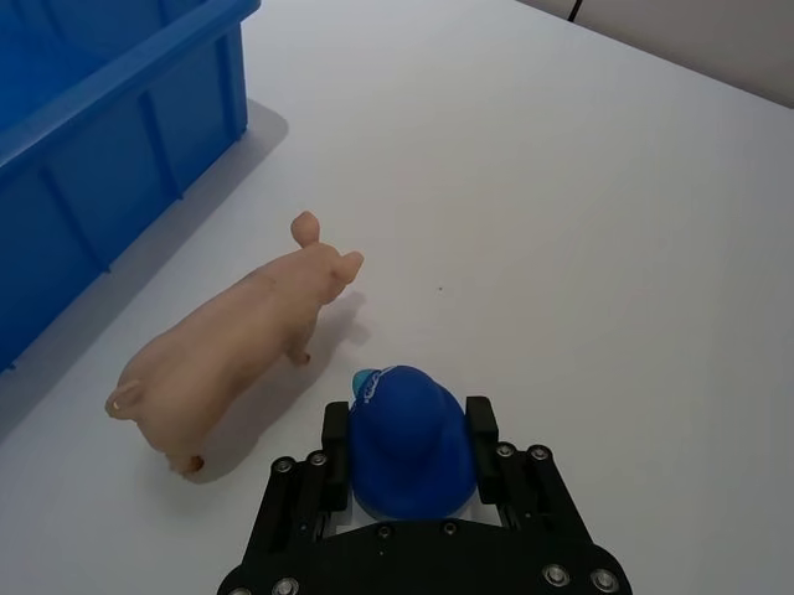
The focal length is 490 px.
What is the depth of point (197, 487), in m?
0.16
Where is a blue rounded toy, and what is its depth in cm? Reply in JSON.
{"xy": [410, 453], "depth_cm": 14.6}
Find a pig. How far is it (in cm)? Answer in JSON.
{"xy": [237, 341], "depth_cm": 14.3}
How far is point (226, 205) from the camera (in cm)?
22.9
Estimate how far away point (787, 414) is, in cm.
21.6
